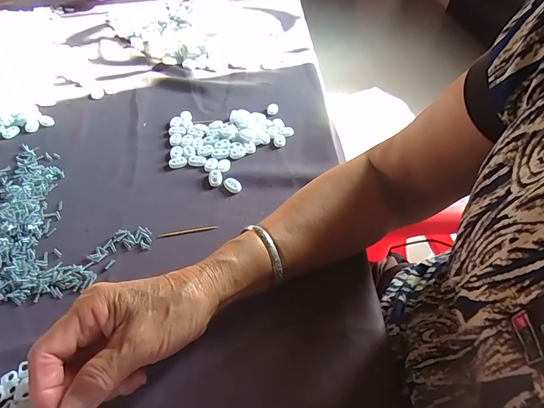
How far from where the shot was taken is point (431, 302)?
286 millimetres

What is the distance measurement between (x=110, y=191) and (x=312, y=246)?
245 millimetres

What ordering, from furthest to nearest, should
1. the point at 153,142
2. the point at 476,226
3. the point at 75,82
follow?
the point at 75,82, the point at 153,142, the point at 476,226

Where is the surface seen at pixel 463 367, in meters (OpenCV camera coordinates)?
(0.121, 0.104, 0.240)

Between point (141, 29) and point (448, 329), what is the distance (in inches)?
27.88

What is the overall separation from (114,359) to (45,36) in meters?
0.800

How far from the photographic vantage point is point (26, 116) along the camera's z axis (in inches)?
18.91

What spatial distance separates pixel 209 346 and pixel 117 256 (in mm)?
132

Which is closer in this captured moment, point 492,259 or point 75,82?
point 492,259

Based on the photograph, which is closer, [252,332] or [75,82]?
[252,332]

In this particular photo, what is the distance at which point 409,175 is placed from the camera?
0.324 m

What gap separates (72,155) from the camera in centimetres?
43.9

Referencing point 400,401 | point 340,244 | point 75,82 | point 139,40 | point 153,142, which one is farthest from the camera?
point 139,40

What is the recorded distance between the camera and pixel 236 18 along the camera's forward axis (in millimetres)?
807

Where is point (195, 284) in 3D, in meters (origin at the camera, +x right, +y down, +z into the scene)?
(-0.055, 0.057, 0.257)

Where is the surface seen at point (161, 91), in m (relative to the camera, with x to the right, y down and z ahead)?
(-0.175, -0.177, 0.561)

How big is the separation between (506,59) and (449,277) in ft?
0.493

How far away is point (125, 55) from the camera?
25.39 inches

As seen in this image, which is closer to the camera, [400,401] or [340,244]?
[400,401]

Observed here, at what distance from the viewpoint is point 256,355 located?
29.8 centimetres

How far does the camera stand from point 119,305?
233 millimetres

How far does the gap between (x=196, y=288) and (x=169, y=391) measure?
0.284 ft

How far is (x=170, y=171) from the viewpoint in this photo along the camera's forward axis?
439 millimetres
